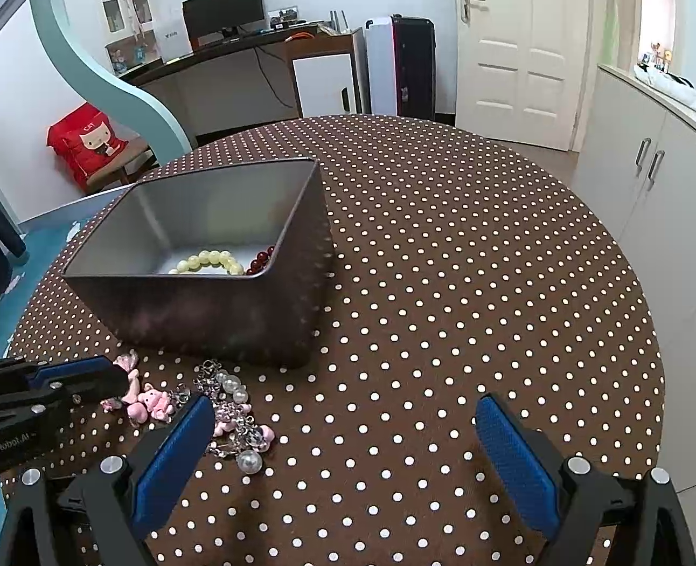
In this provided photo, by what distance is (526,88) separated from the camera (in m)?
1.54

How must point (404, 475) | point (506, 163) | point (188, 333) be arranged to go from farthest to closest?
point (506, 163), point (188, 333), point (404, 475)

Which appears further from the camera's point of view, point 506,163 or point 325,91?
point 325,91

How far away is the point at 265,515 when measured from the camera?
0.12 meters

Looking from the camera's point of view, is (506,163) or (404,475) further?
(506,163)

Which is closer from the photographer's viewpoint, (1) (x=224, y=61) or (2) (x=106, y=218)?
(2) (x=106, y=218)

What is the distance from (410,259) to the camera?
21.0 cm

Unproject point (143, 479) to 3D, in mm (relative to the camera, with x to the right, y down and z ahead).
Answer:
(-49, 46, 58)

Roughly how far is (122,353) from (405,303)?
0.19 m

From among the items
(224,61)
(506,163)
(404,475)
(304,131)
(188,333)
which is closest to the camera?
(404,475)

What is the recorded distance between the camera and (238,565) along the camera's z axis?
0.10 meters

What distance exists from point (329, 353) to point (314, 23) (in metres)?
1.61

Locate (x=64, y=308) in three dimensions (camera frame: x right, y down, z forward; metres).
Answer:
(-0.258, 0.018, 0.221)

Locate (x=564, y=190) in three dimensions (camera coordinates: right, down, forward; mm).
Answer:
(200, -89, 252)

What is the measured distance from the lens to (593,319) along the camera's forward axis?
16.2 centimetres

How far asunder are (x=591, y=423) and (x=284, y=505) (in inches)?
5.98

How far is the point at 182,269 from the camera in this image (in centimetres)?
21.8

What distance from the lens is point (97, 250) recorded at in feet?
0.56

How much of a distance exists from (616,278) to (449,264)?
12.9 centimetres

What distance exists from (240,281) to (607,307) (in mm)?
212

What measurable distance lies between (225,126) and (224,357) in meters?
2.44

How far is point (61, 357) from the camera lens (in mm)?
184

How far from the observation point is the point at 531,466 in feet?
0.21
